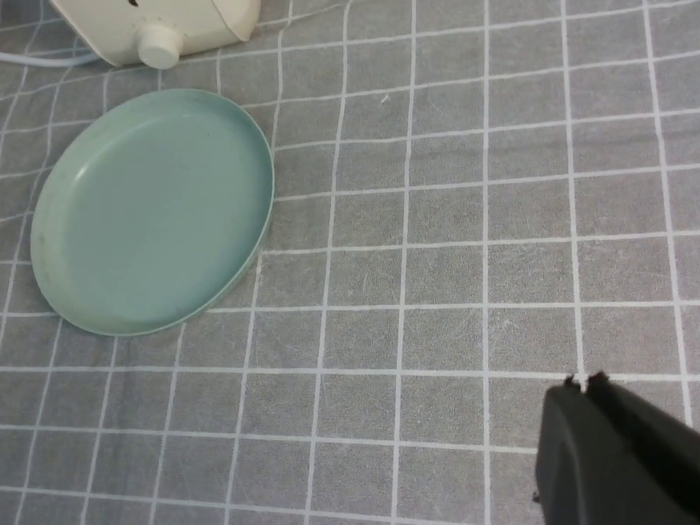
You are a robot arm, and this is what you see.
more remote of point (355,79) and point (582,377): point (355,79)
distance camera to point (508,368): 36.7 cm
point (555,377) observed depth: 35.9 cm
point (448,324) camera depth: 38.6 cm
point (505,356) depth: 37.0 cm
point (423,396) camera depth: 37.5 cm
